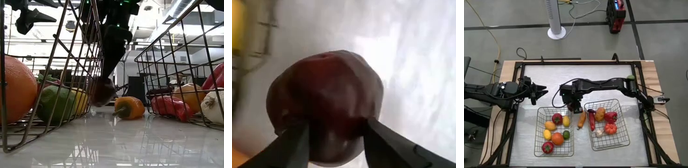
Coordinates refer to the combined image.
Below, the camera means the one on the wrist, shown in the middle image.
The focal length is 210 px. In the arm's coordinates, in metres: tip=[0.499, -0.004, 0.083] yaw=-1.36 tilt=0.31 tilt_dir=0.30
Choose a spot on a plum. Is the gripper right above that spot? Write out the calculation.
Plum: at (326, 104)
Where the gripper would land: (335, 128)
Gap right in the picture ≈ -0.005 m
Gap up in the picture ≈ 0.013 m
Picture right, in the arm's axes = (cos(yaw), sin(yaw)) = (cos(-1.36), sin(-1.36)) = (0.209, -0.978)
Picture up, in the arm's axes = (-sin(yaw), cos(yaw)) = (0.978, 0.209)
Move = gap right × picture right + gap up × picture up = -0.005 × (0.209, -0.978) + 0.013 × (0.978, 0.209) = (0.012, 0.008) m
New position = tip + move = (0.499, -0.004) + (0.012, 0.008) = (0.511, 0.004) m
Distance to move = √(0.012² + 0.008²) = 0.014 m
Lined up (within 0.02 m)? 0.014 < 0.02, so yes
